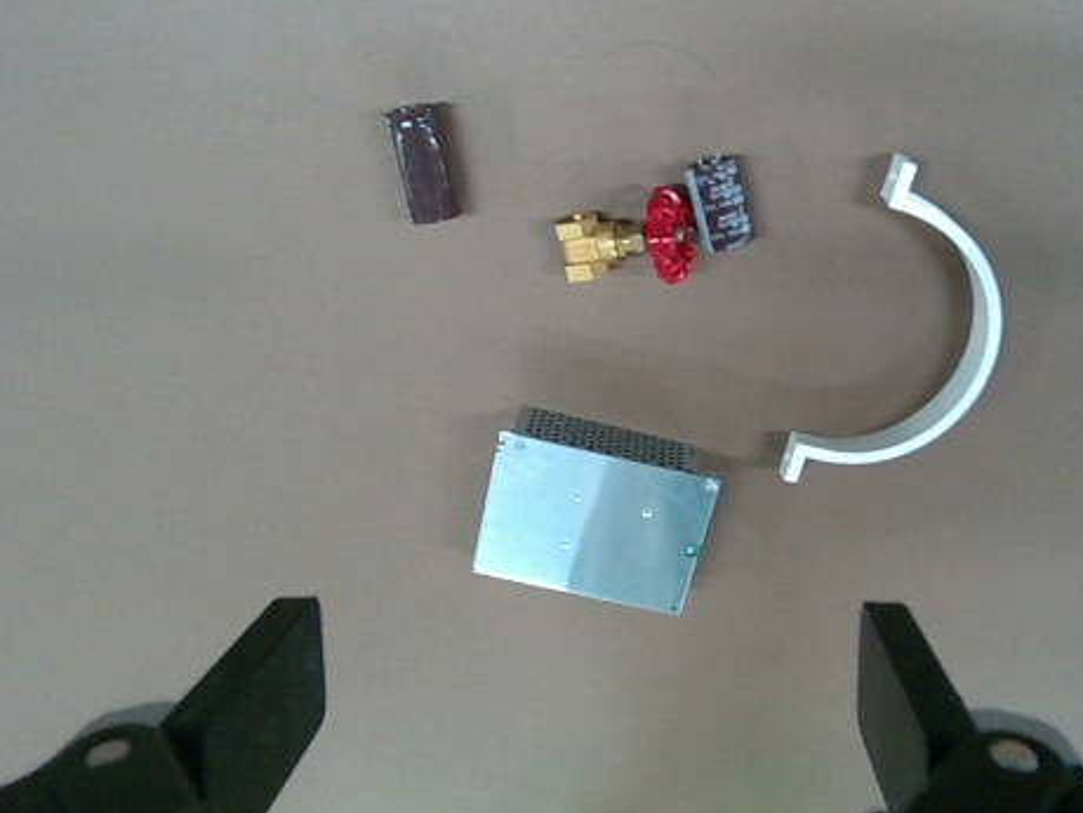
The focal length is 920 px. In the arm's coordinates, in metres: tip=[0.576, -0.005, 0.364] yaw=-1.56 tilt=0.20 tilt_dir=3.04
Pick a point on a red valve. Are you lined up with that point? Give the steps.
Red valve: pixel (669, 213)
Spot straight below the gripper: (641, 240)
Offset right in the image: about 0.015 m
Offset up in the image: about 0.018 m
Image right, in the arm's axes = (cos(yaw), sin(yaw)) = (cos(-1.56), sin(-1.56)) = (0.011, -1.000)
Image up, in the arm's axes = (-sin(yaw), cos(yaw)) = (1.000, 0.011)
Move = offset right * image right + offset up * image up = 0.015 * (0.011, -1.000) + 0.018 * (1.000, 0.011) = (0.018, -0.015) m
New position = tip + move = (0.576, -0.005) + (0.018, -0.015) = (0.594, -0.020) m
Distance to move = sqrt(0.018^2 + (-0.015)^2) = 0.023 m
Lined up (within 0.02 m)? 0.023 >= 0.02, so no
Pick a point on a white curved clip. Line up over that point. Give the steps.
White curved clip: pixel (957, 397)
Spot straight below the gripper: (641, 240)
Offset right in the image: about 0.180 m
Offset up in the image: about -0.096 m
Image right, in the arm's axes = (cos(yaw), sin(yaw)) = (cos(-1.56), sin(-1.56)) = (0.011, -1.000)
Image up, in the arm's axes = (-sin(yaw), cos(yaw)) = (1.000, 0.011)
Move = offset right * image right + offset up * image up = 0.180 * (0.011, -1.000) + (-0.096) * (1.000, 0.011) = (-0.094, -0.181) m
New position = tip + move = (0.576, -0.005) + (-0.094, -0.181) = (0.482, -0.186) m
Distance to move = sqrt((-0.094)^2 + (-0.181)^2) = 0.204 m
Lined up before the move (within 0.02 m)? 0.204 >= 0.02, so no
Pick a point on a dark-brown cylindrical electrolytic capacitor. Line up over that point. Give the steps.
Dark-brown cylindrical electrolytic capacitor: pixel (417, 126)
Spot straight below the gripper: (641, 240)
Offset right in the image: about -0.116 m
Offset up in the image: about 0.063 m
Image right, in the arm's axes = (cos(yaw), sin(yaw)) = (cos(-1.56), sin(-1.56)) = (0.011, -1.000)
Image up, in the arm's axes = (-sin(yaw), cos(yaw)) = (1.000, 0.011)
Move = offset right * image right + offset up * image up = -0.116 * (0.011, -1.000) + 0.063 * (1.000, 0.011) = (0.062, 0.117) m
New position = tip + move = (0.576, -0.005) + (0.062, 0.117) = (0.638, 0.112) m
Distance to move = sqrt(0.062^2 + 0.117^2) = 0.132 m
Lined up before the move (within 0.02 m)? 0.132 >= 0.02, so no
